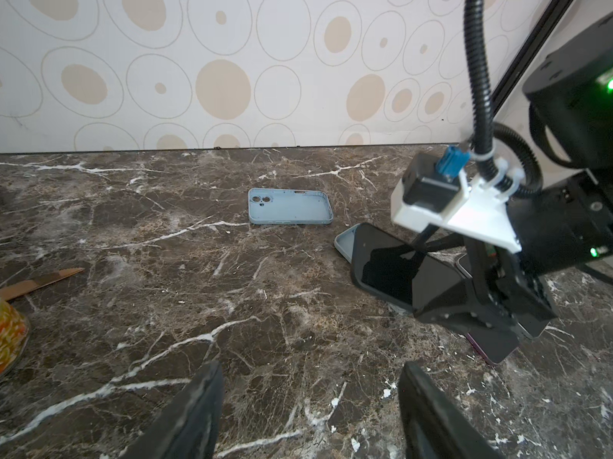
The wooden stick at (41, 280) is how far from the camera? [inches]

Around 12.2 in.

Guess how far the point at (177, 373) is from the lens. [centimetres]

Around 27.5 cm.

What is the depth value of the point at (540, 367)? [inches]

Around 13.8 in.

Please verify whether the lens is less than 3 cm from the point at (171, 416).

No.

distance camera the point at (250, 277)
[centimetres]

Around 36.3 cm.

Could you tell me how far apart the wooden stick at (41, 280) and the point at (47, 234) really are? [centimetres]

Around 7.4 cm.

